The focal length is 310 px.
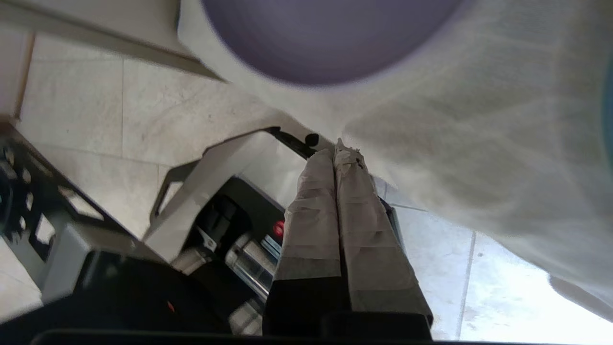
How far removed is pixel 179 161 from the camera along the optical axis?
0.91m

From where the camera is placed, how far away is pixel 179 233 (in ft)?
1.98

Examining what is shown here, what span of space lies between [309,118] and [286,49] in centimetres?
5.0

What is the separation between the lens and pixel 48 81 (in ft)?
3.78

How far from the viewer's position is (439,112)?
0.18 meters

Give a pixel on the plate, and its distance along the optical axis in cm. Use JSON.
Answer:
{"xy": [325, 43], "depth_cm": 20.0}

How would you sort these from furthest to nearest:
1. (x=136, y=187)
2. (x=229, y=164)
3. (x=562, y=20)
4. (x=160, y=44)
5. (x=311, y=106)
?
(x=136, y=187)
(x=229, y=164)
(x=160, y=44)
(x=311, y=106)
(x=562, y=20)

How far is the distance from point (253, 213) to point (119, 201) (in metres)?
0.74

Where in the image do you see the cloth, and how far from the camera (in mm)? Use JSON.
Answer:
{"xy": [479, 120], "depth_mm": 170}

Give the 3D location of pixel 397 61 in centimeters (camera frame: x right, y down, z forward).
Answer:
(5.2, -6.7, 18.0)

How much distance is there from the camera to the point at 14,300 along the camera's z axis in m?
1.29

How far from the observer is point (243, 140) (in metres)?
0.53

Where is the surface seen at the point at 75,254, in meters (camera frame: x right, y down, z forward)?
(-0.292, 0.099, 0.379)

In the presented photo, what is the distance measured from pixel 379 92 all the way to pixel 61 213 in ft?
1.46

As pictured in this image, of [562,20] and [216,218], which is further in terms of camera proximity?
[216,218]

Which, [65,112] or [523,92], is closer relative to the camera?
[523,92]

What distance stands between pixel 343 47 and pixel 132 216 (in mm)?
1039

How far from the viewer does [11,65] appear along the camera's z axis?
118.0 centimetres

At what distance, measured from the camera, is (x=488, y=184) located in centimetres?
17.3
